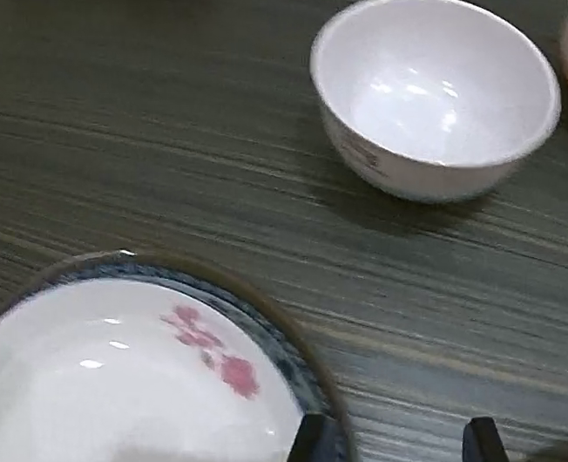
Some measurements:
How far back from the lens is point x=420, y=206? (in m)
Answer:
0.261 m
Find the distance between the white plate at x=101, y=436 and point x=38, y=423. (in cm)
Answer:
2.9 cm
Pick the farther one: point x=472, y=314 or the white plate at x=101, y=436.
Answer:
Point x=472, y=314
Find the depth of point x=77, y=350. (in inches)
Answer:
8.2 in
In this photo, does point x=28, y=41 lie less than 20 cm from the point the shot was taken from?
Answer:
No
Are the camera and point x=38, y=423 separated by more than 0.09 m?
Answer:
Yes
